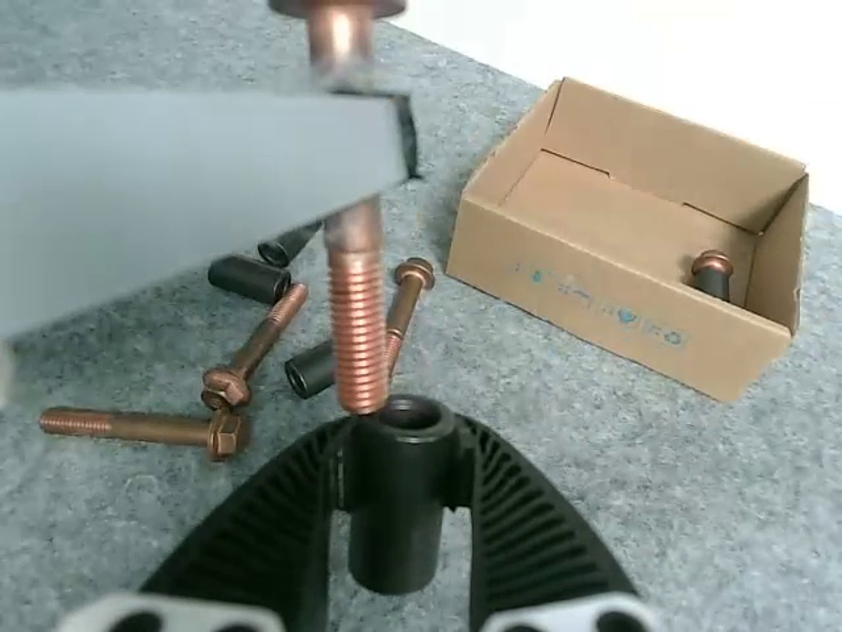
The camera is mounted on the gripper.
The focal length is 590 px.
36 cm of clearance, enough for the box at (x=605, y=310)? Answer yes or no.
Yes.
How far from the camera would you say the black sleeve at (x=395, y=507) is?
That's 11.3 cm.
